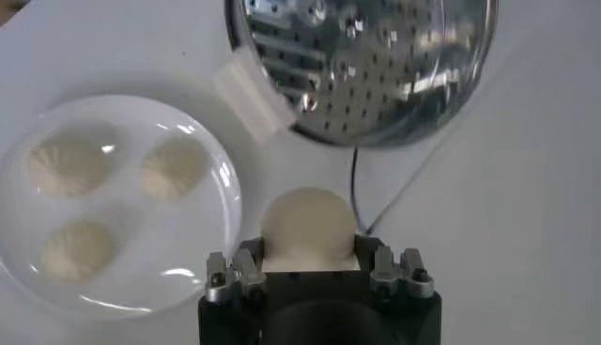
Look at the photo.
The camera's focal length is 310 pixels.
<question>Please identify which of the spot at pixel (536, 24) and the spot at pixel (392, 36) is nearest the camera.</question>
<answer>the spot at pixel (392, 36)</answer>
<question>Of the spot at pixel (156, 278) and the spot at pixel (479, 299), which lies nearer to the camera?</question>
<answer>the spot at pixel (156, 278)</answer>
<question>the depth at the spot at pixel (346, 284) in cm?</question>
<answer>15.7 cm</answer>
